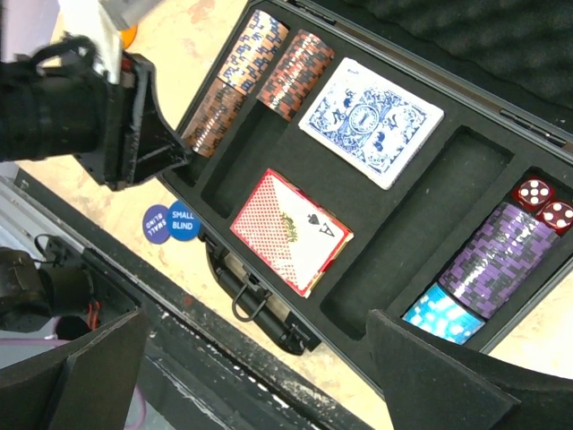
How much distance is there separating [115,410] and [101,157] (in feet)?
0.671

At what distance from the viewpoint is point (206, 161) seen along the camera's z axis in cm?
40.6

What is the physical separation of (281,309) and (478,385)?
31.6cm

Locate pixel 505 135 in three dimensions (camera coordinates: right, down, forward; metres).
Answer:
(0.145, -0.053, 0.266)

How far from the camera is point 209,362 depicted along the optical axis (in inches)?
16.61

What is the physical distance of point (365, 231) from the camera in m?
0.300

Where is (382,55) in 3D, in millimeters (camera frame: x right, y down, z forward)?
(73, -121, 301)

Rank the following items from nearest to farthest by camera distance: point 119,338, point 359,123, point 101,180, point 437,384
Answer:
point 437,384 → point 119,338 → point 101,180 → point 359,123

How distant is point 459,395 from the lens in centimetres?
7.9

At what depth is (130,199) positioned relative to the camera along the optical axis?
1.607ft

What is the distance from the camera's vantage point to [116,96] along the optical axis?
24.7 cm

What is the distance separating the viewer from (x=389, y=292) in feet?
1.028

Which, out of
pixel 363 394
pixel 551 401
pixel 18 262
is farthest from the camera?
pixel 18 262

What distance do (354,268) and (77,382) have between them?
0.840 feet

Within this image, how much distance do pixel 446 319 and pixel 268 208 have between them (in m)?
0.158

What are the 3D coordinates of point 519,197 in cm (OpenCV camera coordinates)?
(15.5, -1.2, 26.6)

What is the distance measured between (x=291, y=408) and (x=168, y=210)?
25.3 centimetres

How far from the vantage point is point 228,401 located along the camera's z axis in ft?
1.329

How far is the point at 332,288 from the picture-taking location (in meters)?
0.310

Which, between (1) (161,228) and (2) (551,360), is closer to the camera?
(2) (551,360)

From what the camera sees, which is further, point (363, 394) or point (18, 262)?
point (18, 262)

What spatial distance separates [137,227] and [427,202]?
34.7 centimetres

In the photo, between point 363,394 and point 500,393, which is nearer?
point 500,393
